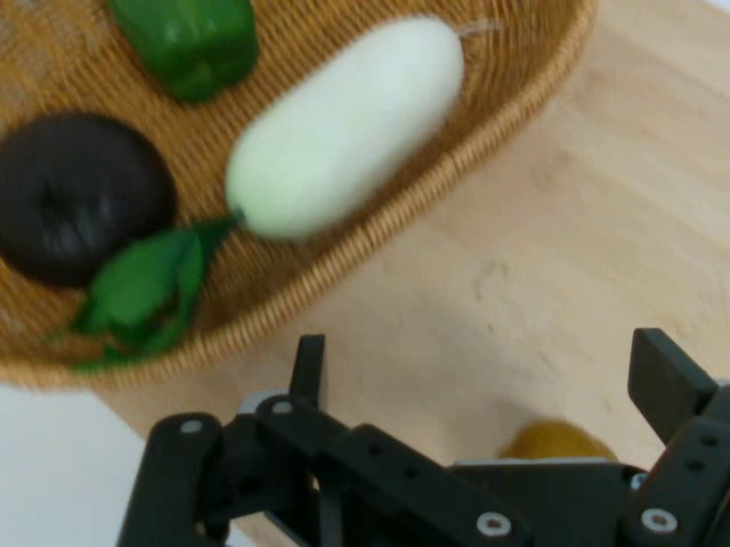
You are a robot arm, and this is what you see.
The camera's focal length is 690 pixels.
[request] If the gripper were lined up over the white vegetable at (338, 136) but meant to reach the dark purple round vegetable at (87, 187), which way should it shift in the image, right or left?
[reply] Left.
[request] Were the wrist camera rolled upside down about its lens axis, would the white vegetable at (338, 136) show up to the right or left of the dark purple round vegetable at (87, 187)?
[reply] Left.
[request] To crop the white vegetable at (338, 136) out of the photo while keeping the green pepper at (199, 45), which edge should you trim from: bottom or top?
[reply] Bottom.
